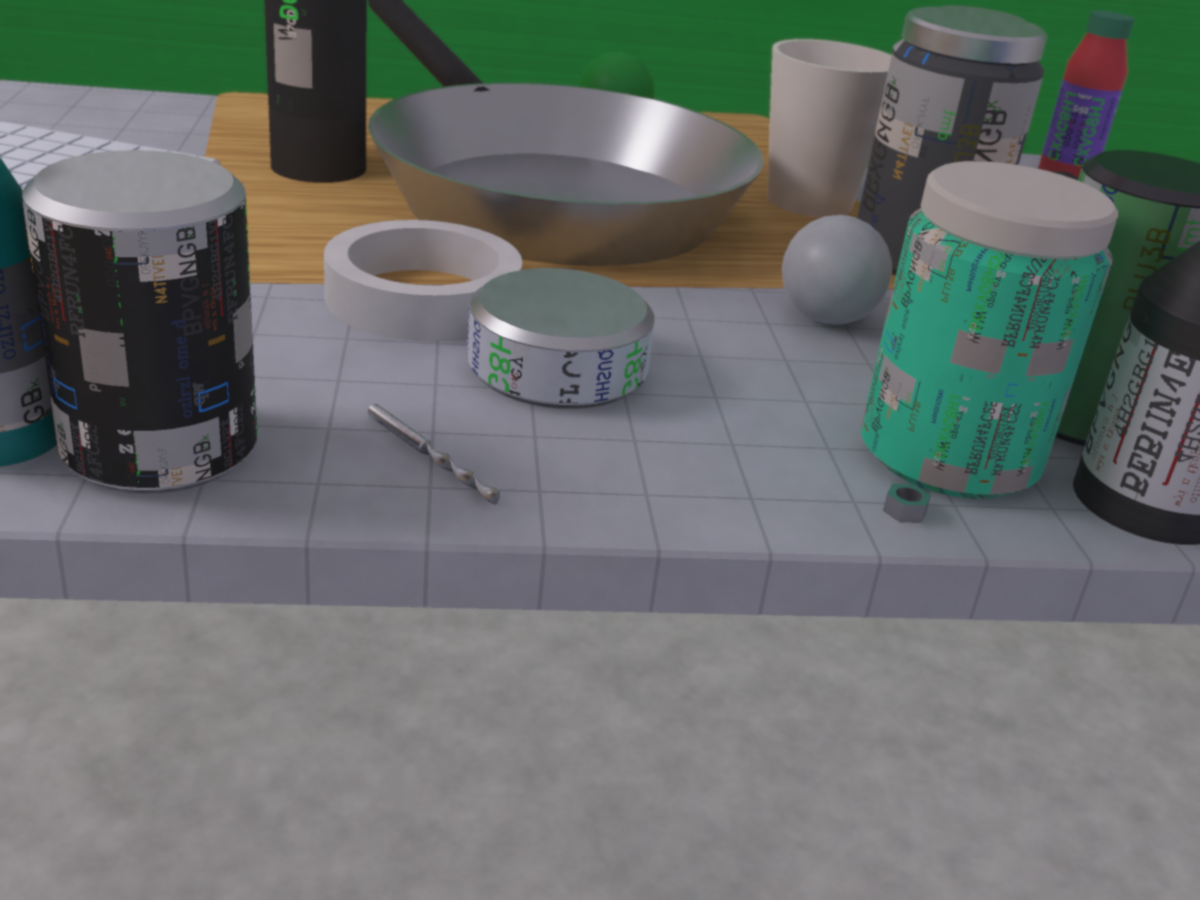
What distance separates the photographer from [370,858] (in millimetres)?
1428

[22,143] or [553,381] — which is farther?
[22,143]

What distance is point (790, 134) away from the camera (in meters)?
0.787

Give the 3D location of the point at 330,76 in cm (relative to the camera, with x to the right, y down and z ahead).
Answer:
(-16.1, -22.3, 74.2)

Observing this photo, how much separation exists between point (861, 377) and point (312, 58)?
1.239ft

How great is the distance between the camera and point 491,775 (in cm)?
155.8

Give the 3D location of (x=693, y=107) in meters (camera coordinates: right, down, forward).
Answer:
(0.295, -1.080, 3.916)

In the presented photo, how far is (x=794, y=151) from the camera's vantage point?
0.790 m

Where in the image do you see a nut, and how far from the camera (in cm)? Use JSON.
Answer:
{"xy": [906, 503], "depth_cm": 49.5}

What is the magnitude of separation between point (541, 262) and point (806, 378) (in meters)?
0.177

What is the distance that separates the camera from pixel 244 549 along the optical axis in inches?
17.57

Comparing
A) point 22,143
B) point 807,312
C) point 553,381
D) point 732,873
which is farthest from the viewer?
point 732,873

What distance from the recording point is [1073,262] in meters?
0.468

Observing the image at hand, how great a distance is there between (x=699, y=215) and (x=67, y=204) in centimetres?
37.2

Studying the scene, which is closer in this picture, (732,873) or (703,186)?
(703,186)

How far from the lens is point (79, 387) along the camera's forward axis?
44.0 centimetres

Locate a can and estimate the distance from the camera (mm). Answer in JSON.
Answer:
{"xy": [559, 337], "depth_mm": 535}

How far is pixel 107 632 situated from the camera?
171.8 cm

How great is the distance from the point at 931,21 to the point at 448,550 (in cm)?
42.0
